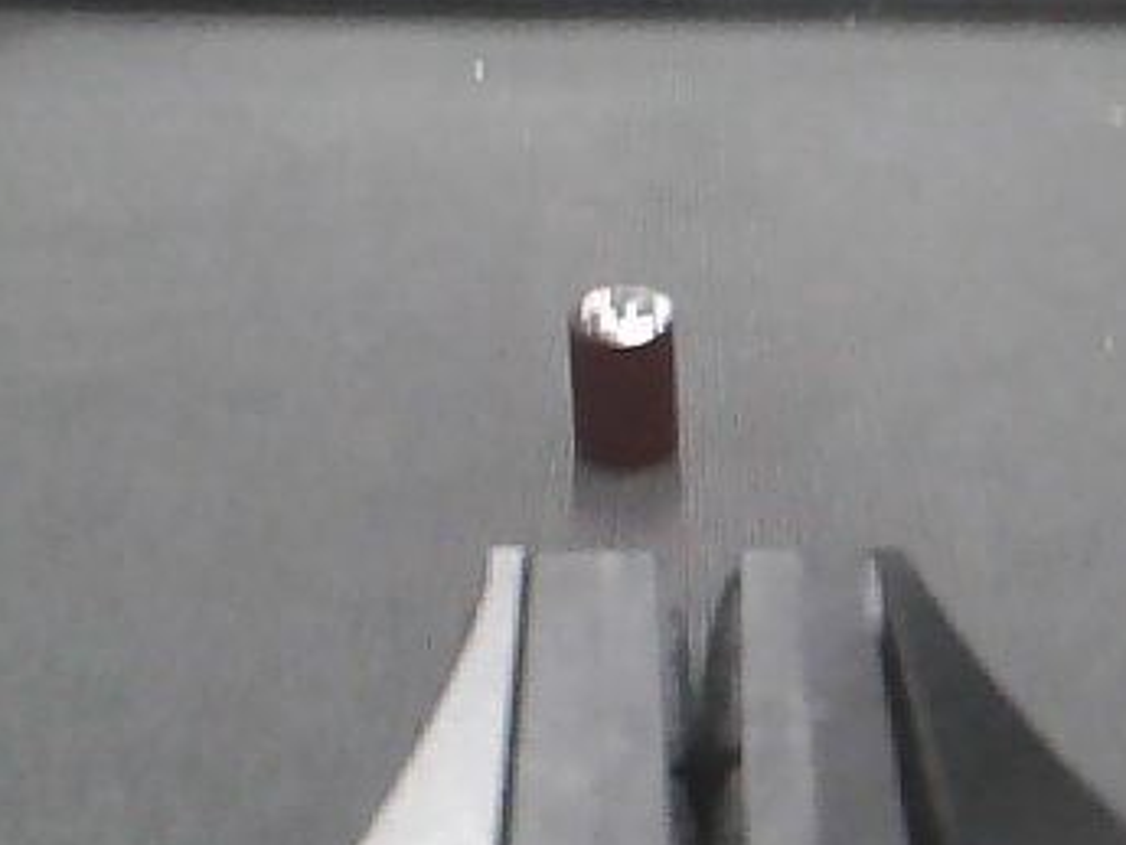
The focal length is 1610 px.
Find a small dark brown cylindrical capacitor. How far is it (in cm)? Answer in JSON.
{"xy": [621, 347], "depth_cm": 42.2}
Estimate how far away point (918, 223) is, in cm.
60.4
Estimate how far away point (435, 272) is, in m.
0.563
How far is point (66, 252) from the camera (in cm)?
57.7
